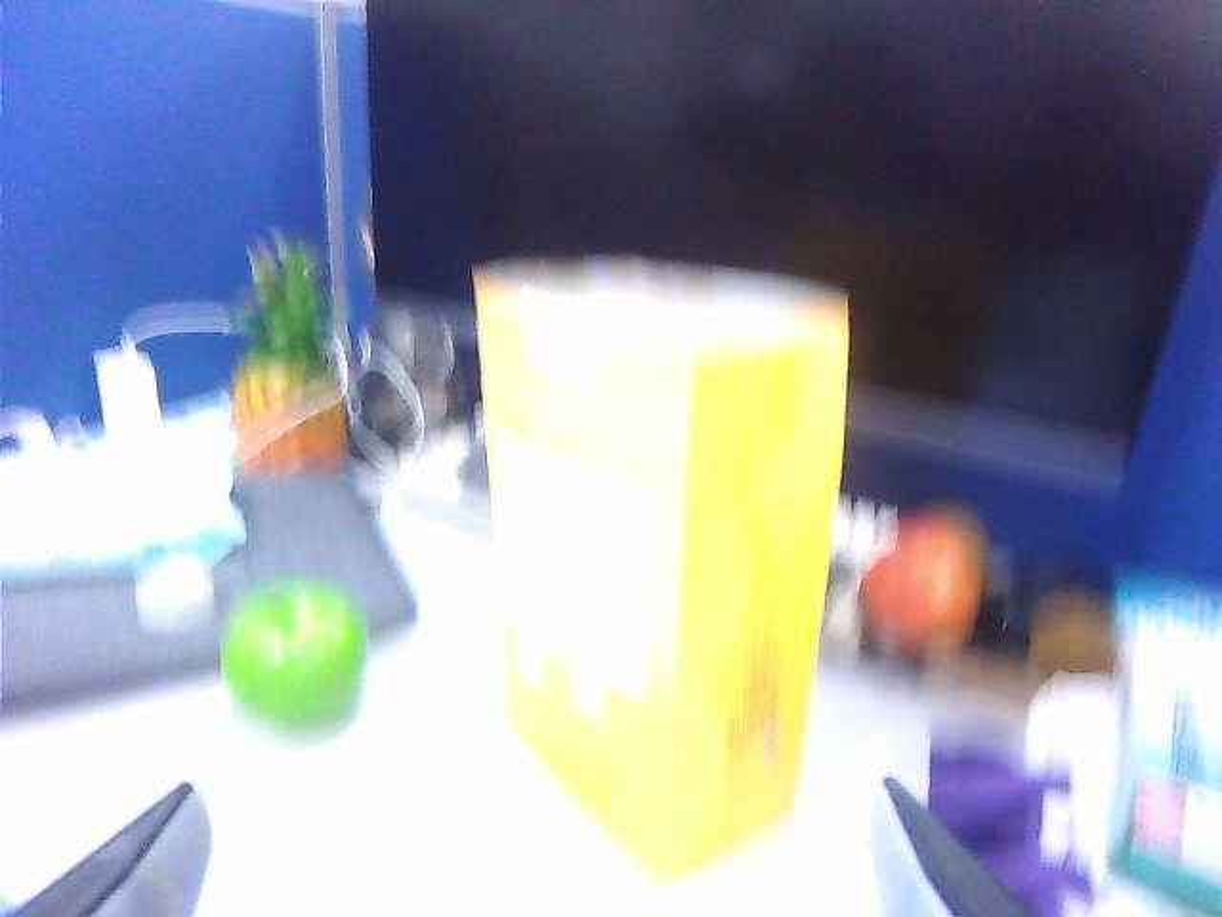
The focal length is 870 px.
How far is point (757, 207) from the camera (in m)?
0.596
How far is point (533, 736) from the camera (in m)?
0.488
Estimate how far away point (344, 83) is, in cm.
96.0
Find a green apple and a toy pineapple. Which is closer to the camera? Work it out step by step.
Green apple: at (294, 644), depth ≈ 48.3 cm
Toy pineapple: at (291, 415), depth ≈ 78.3 cm
Depths: 48.3 < 78.3
Answer: green apple
